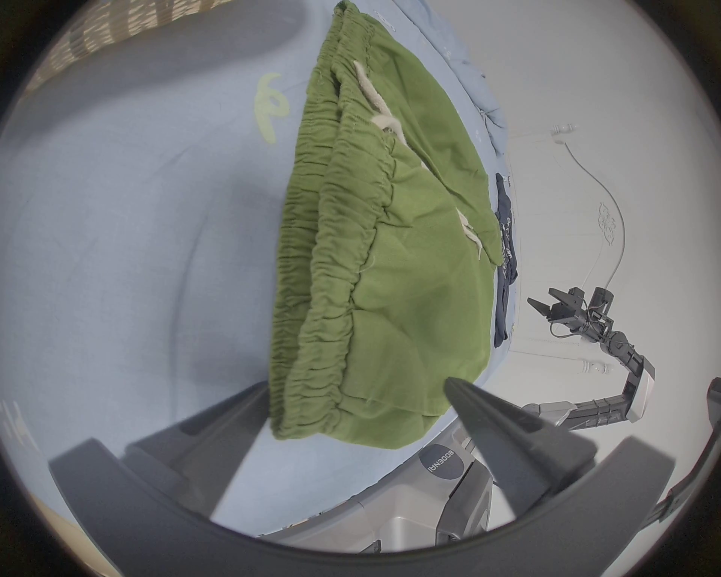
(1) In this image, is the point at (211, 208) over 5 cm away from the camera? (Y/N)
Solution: Y
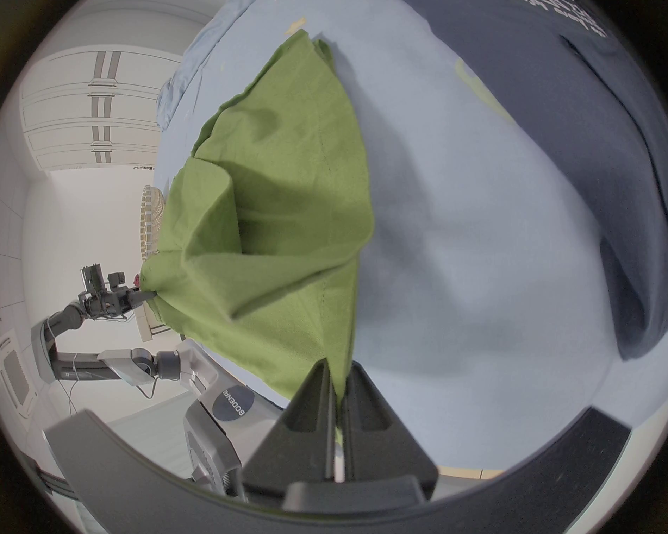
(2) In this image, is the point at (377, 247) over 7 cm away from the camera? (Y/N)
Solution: Y
